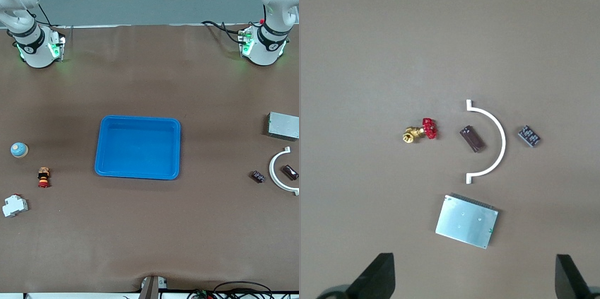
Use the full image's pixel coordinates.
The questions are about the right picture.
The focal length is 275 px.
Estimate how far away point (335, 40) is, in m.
0.655
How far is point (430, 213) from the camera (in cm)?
68.9
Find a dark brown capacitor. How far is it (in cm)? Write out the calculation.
Location: (471, 140)
Edges: (464, 128), (481, 150)
Apparent size = √((481 − 464)² + (150 − 128)²) = 28 px
Actual size ≈ 6.4 cm
Distance from the camera = focal length × actual size ÷ apparent size = 275 × 6.4 ÷ 28 = 62.9 cm
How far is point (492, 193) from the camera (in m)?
0.673
